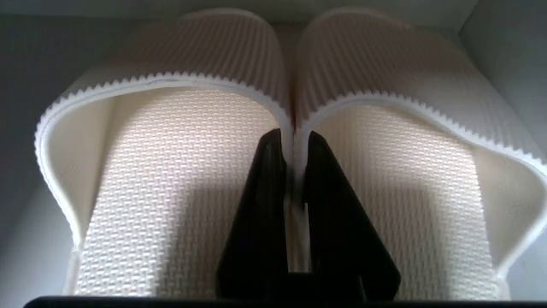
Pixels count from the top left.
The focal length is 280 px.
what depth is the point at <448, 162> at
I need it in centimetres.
Its depth is about 19.6 cm.

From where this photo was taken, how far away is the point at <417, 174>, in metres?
Its depth is about 0.193 m.

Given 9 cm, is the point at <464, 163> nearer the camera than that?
nope

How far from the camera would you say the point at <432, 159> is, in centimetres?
That's 19.9 cm.

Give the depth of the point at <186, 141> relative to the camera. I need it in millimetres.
Estimated at 187 mm.

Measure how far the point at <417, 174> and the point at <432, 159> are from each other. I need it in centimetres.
It comes to 1.7 cm.

